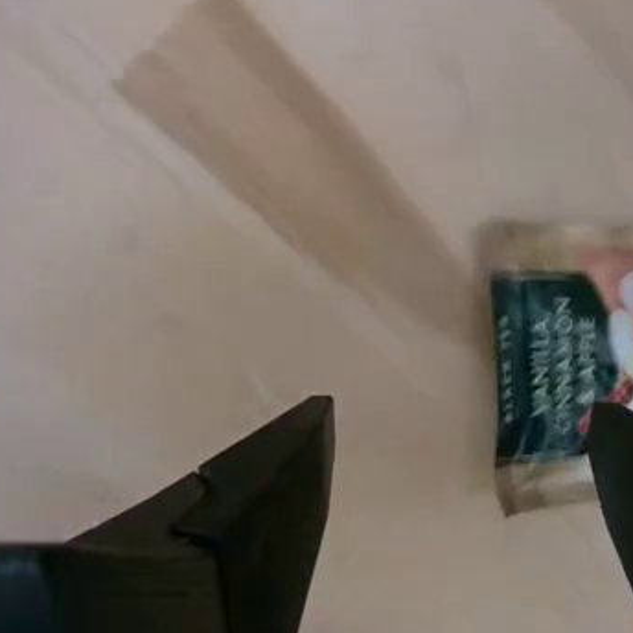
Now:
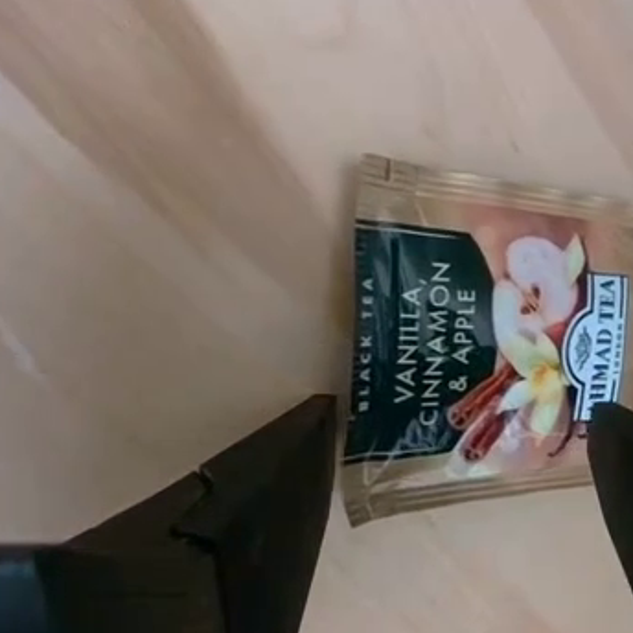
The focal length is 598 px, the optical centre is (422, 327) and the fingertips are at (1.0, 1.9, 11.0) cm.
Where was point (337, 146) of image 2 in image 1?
[470, 212]
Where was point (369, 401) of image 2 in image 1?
[512, 414]
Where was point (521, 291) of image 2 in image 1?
out of view
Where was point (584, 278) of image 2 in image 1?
out of view
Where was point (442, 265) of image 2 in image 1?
[564, 299]
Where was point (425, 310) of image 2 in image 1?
[553, 337]
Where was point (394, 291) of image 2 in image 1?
[526, 325]
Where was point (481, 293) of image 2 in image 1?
[599, 320]
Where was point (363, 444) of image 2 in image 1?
[511, 449]
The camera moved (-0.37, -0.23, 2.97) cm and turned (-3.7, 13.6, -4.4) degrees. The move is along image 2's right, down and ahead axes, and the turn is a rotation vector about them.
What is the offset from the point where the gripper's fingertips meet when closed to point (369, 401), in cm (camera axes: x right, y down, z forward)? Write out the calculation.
In image 1: (512, 414)
Lens distortion: small
Without the rotation = (512, 414) rotated by (3.7, -13.6, 4.4) degrees = (364, 375)
Shift in y = 375 - 401 = -26 px
Pixels from centre = 375 - 327 = 48 px
Depth = (focal length · move down - pixels from centre · move ahead) / shift = (598 · (-0.23) - 48 · 2.97) / (-26) = (-137.54 - 142.56) / (-26) = -280.1 / (-26) = 10.8 cm
Right of the camera = (x - centre x) · depth / focal length = (369 - 422) · 10.8 / 598 = -1.0 cm
Down from the camera = (y - centre y) · depth / focal length = (401 - 327) · 10.8 / 598 = 1.3 cm
Offset = (right, down, depth) - fingertips = (-1.0, 1.3, 10.8) - (1.0, 1.9, 11.0) = (-2.0, -0.6, -0.2) cm
Between the fingers? yes
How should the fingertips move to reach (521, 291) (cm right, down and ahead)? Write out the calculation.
In image 1: out of view, so can't triangulate
Estimated depth ≈ 12.3 cm
Right of the camera = (x - centre x) · depth / focal length = (521 - 422) · 12.3 / 598 = 2.0 cm
Down from the camera = (y - centre y) · depth / focal length = (291 - 327) · 12.3 / 598 = -0.7 cm
Offset = (right, down, depth) - fingertips = (2.0, -0.7, 12.3) - (1.0, 1.9, 11.0) = (1.0, -2.6, 1.3) cm
Between the fingers? no
